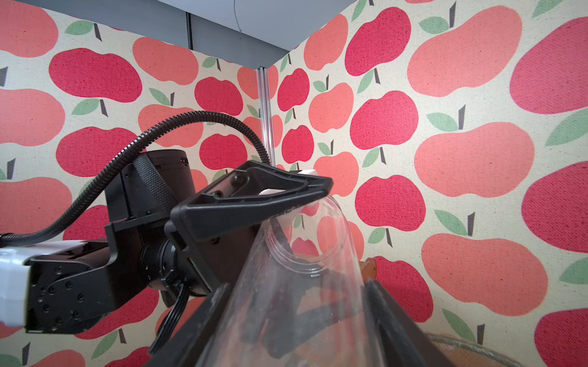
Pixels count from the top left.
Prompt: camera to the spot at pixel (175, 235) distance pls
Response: I'd say 13.5 centimeters.

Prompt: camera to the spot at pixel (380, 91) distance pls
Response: I'd say 56.5 centimeters.

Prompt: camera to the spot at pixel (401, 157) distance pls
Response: I'd say 52.5 centimeters.

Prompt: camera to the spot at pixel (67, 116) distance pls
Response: I'd say 55.0 centimeters.

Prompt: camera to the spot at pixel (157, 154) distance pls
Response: I'd say 16.8 centimeters.

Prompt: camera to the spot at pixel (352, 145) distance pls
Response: I'd say 63.6 centimeters.

